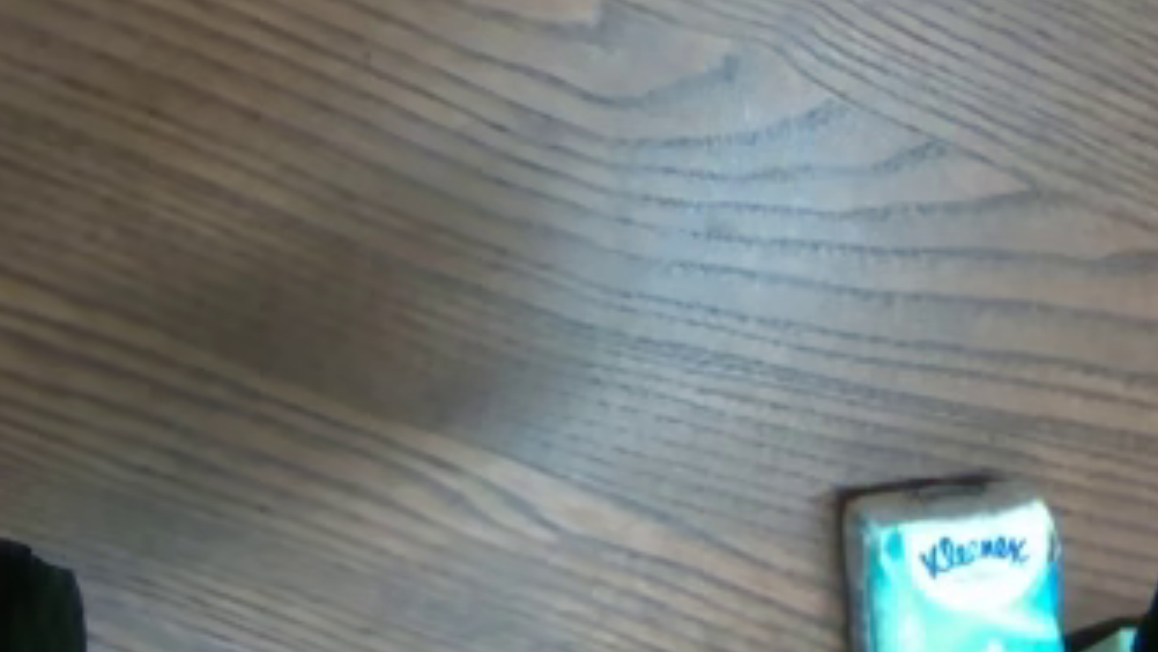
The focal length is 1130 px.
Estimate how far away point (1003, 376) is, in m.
0.317
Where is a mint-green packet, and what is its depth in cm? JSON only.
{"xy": [951, 542], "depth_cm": 28.7}
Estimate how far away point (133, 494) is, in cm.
28.5
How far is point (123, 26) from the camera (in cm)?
27.9
